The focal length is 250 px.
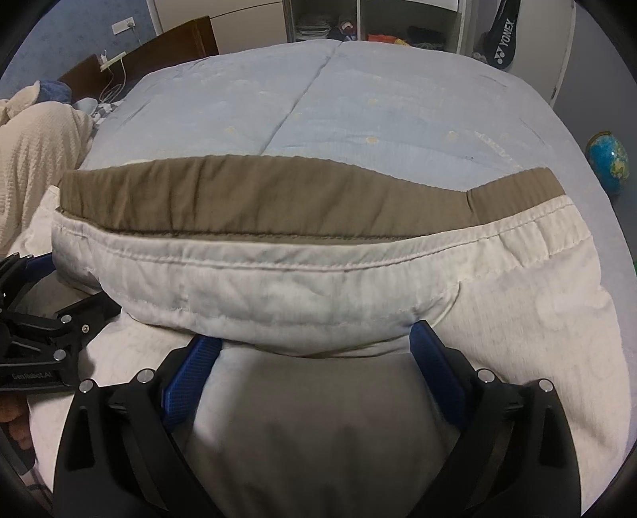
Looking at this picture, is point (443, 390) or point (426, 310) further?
point (426, 310)

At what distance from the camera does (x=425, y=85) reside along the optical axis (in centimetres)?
31.6

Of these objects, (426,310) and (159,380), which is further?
(426,310)

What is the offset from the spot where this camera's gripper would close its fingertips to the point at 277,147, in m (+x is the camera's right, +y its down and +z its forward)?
(-0.043, -0.155, 0.105)

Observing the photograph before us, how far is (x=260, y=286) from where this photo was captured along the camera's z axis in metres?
0.096

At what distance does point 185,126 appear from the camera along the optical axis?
0.995 feet

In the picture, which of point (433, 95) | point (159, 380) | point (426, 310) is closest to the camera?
point (159, 380)

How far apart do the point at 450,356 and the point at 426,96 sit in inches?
15.02

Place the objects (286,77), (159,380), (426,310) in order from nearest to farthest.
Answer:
(159,380), (426,310), (286,77)

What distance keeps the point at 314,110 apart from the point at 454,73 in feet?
1.279

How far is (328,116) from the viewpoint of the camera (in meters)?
0.262

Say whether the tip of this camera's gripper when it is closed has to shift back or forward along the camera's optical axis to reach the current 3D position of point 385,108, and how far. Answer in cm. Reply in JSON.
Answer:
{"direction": "forward", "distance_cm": 13.9}

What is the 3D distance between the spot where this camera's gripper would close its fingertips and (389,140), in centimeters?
20.5

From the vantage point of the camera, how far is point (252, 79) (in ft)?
1.218

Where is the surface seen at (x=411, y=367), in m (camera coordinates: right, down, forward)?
(0.050, 0.057, 0.115)

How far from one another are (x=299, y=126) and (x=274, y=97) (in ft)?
0.383

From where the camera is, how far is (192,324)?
0.334 ft

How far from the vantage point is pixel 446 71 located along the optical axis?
360 mm

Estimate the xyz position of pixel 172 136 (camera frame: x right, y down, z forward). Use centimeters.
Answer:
(-22.4, -19.1, 29.4)

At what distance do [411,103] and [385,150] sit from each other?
141 millimetres

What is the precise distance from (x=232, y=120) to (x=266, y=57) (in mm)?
382

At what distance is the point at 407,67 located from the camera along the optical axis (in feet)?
1.192

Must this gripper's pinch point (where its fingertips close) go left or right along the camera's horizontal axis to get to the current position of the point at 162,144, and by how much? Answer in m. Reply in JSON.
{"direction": "left", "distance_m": 0.238}

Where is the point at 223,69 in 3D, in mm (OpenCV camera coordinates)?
(-244, -496, 458)

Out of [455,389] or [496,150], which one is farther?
[496,150]

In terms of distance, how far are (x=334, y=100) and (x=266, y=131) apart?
0.112 metres

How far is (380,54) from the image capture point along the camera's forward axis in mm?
407
